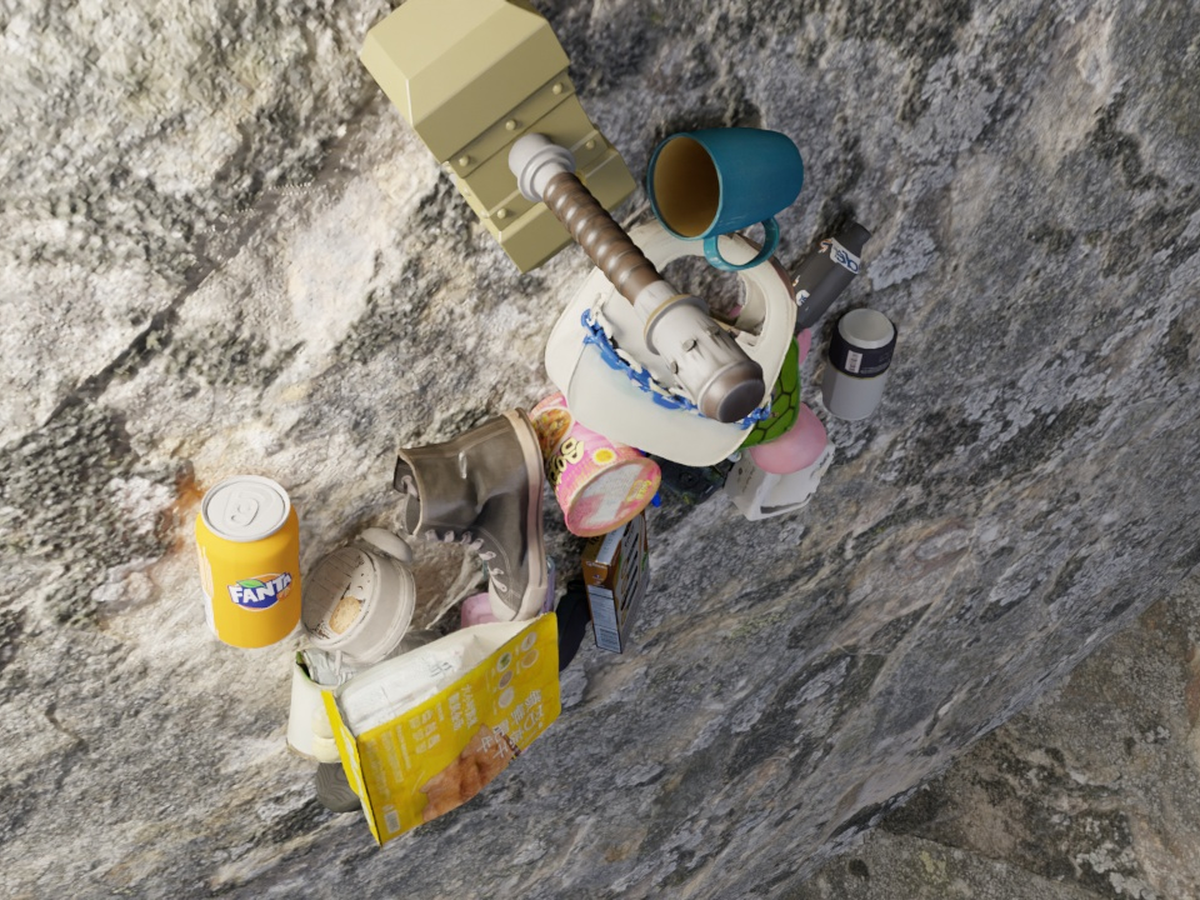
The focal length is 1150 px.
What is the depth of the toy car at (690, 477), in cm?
120.2
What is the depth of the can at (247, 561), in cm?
93.8
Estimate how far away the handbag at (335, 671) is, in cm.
114.4
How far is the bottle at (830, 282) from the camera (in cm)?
107.6
